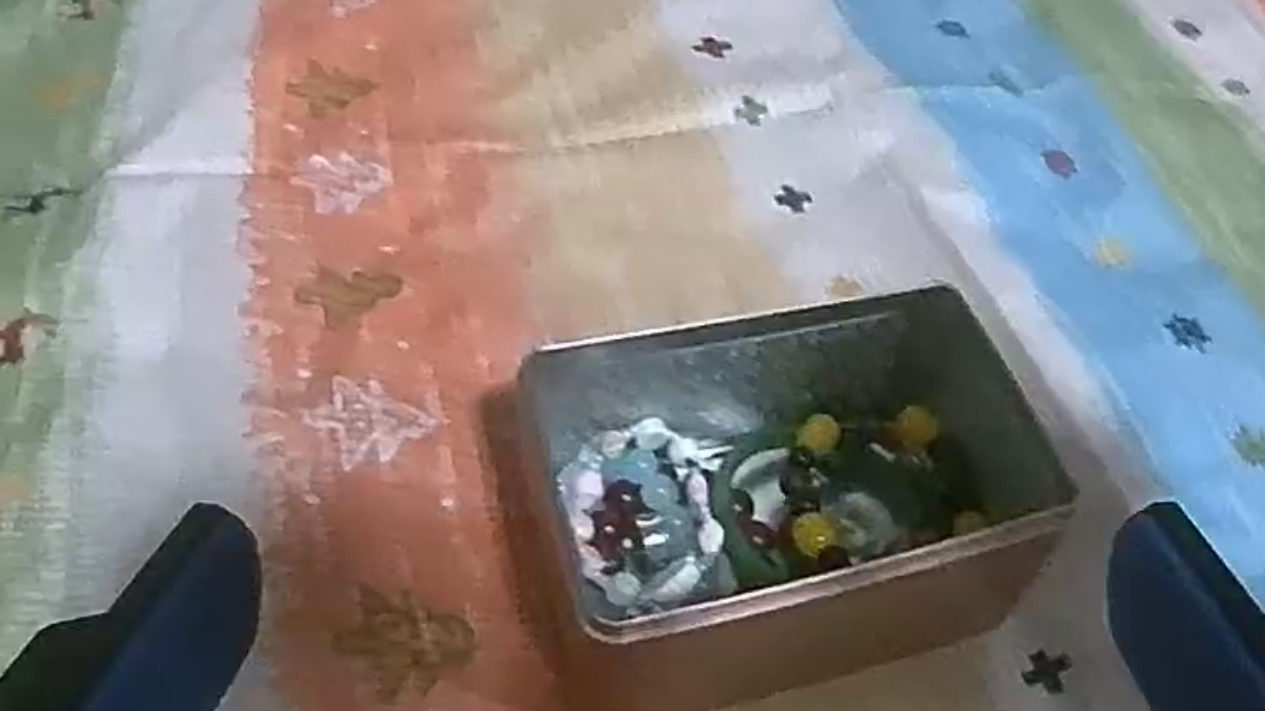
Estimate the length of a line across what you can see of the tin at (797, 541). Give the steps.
Actual span ≈ 11.2 cm
Edges: (757, 316), (823, 682)
Apparent span = √((823 − 757)² + (682 − 316)²) = 372 px
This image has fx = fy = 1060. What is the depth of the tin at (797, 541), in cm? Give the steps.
Depth = focal length × actual span / apparent span = 1060 × 11.2 / 372 = 31.9 cm
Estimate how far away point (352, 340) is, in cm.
36.6
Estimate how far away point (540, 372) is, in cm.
29.9
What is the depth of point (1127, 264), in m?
0.445
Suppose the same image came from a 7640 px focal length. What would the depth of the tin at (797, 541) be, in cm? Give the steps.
Depth = focal length × actual span / apparent span = 7640 × 11.2 / 372 = 230.0 cm
